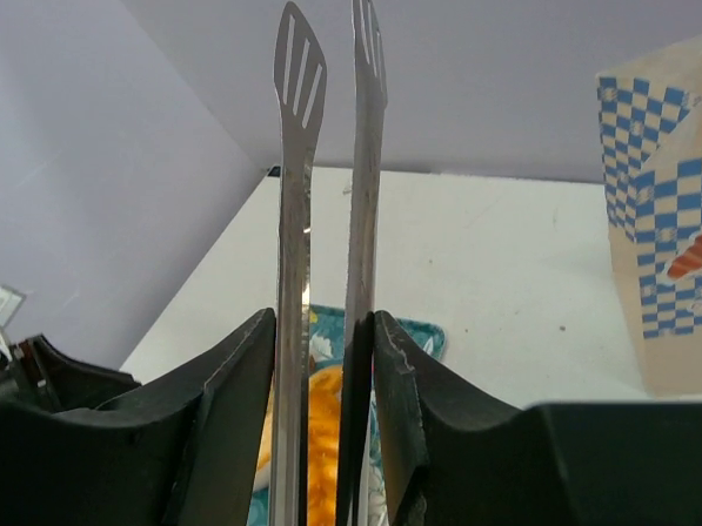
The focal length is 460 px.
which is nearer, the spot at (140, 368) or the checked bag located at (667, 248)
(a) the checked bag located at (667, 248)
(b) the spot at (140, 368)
a
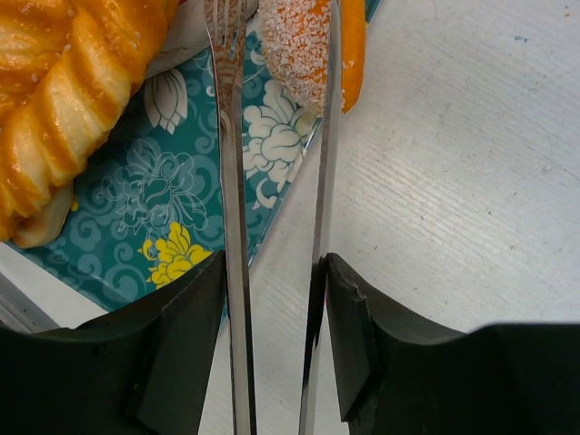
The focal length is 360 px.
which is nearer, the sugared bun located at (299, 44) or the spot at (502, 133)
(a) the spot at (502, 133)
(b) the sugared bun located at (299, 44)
b
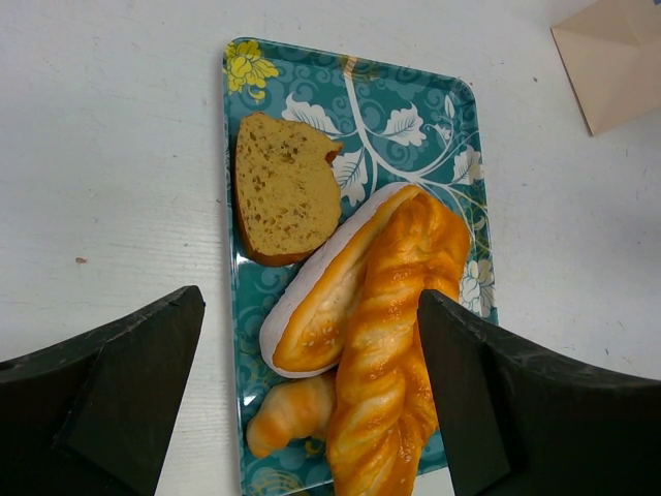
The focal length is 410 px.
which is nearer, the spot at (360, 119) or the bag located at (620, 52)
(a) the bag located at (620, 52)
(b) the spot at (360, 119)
b
